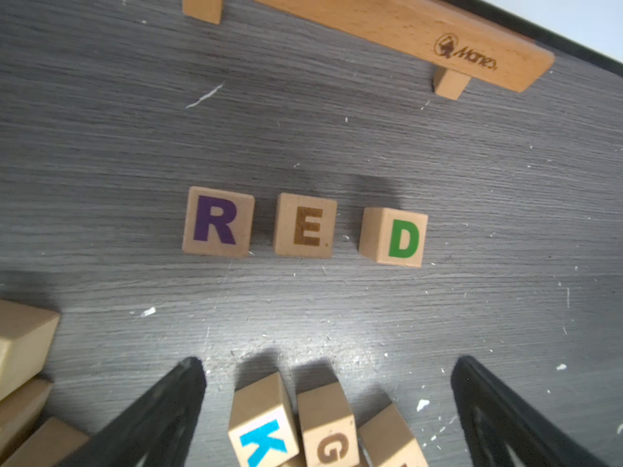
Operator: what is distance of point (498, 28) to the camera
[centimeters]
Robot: 11.6 cm
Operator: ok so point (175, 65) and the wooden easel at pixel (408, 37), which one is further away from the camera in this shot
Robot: point (175, 65)
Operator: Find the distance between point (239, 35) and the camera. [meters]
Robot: 0.146 m
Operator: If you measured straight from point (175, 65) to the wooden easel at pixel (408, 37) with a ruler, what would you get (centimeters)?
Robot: 12.1 cm
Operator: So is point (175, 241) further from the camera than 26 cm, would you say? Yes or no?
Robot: no
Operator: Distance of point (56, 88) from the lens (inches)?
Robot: 5.2 in
